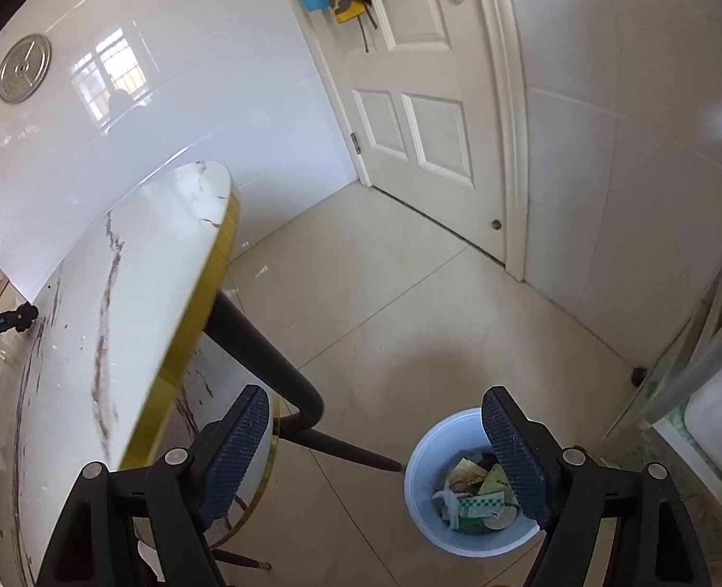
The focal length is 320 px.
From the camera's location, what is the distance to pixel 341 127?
4.444ft

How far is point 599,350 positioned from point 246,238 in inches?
57.39

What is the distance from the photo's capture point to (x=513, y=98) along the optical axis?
0.52 meters

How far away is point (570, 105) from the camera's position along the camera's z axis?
1.384 ft

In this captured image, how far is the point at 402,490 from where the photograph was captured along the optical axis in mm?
642

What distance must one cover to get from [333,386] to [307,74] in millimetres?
1239

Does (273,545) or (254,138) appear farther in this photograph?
(254,138)

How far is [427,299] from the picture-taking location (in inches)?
38.85

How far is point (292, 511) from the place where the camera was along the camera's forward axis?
2.197 ft

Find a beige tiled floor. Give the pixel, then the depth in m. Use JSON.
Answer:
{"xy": [375, 293], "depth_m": 1.061}

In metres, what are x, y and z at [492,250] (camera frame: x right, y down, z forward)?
(0.417, -0.141, 0.973)

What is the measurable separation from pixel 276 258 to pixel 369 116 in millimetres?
697

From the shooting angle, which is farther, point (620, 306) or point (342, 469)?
point (342, 469)

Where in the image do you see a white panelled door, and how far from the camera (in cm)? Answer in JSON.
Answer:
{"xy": [418, 98], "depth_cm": 81.2}

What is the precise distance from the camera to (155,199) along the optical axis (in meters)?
0.29

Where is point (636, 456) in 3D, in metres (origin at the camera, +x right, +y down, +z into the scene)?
(0.443, 0.259, 0.332)

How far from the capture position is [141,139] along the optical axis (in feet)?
3.13

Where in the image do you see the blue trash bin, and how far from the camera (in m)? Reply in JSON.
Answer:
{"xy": [428, 524], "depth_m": 0.393}

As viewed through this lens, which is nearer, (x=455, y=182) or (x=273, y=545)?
(x=273, y=545)

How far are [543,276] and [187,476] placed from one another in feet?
3.05
